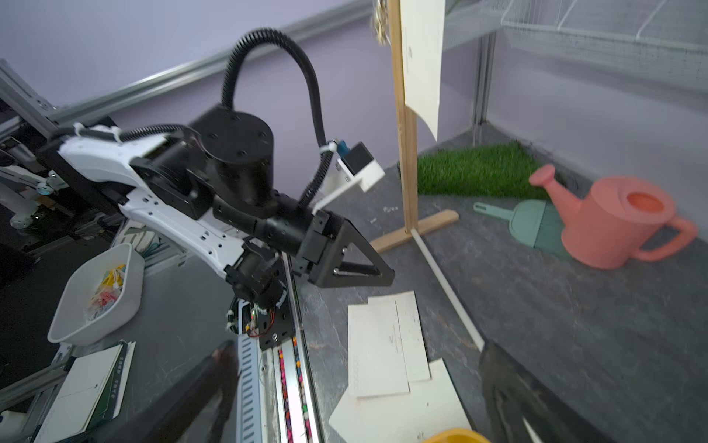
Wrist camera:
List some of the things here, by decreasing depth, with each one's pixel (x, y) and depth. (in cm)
- white plastic bin: [70, 324]; 58.7 cm
- green artificial grass mat: [502, 170]; 57.5 cm
- green dustpan: [524, 220]; 52.0 cm
- notebook: [90, 395]; 47.4 cm
- white paper sheet: [69, 415]; 45.6 cm
- white paper sheet: [377, 363]; 41.4 cm
- white paper sheet: [415, 357]; 40.6 cm
- white stick: [476, 337]; 39.5 cm
- pink watering can: [608, 227]; 37.9 cm
- wooden stand: [406, 119]; 36.8 cm
- white paper sheet: [432, 407]; 36.0 cm
- white paper sheet: [422, 21]; 24.6 cm

